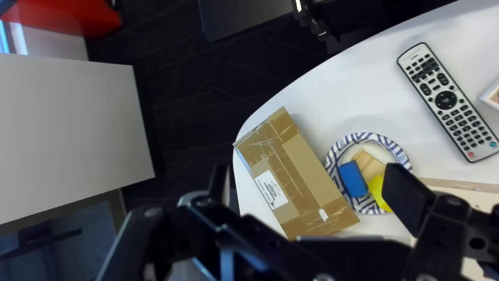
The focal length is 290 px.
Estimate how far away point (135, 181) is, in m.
1.744
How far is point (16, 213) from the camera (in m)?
1.211
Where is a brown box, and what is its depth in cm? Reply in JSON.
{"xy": [312, 211], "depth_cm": 54.1}
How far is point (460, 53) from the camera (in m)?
0.456
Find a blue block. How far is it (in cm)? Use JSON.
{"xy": [356, 185], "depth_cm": 53.1}
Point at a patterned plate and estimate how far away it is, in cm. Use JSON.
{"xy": [364, 205], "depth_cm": 54.1}
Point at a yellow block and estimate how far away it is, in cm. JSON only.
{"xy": [375, 184], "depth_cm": 52.9}
